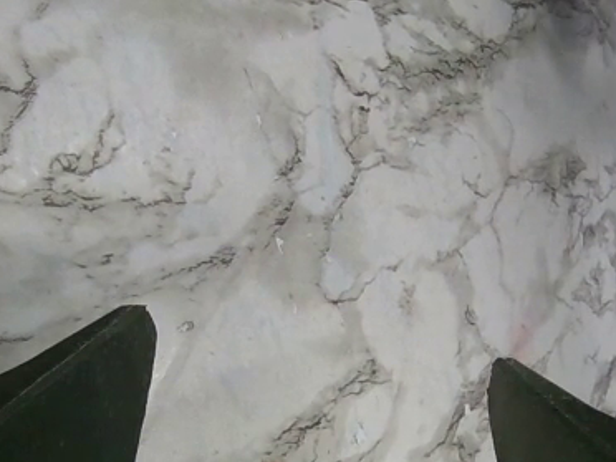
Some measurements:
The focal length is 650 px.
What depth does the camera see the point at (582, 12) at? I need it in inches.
Roughly 19 inches from the viewpoint.
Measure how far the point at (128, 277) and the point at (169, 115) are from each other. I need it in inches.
It's about 2 inches.
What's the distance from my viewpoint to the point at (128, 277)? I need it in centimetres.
The point at (128, 277) sits about 20 centimetres away.
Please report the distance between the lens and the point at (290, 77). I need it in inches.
The depth is 10 inches.
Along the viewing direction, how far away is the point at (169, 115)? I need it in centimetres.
21 centimetres.
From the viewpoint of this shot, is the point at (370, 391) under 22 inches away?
Yes.
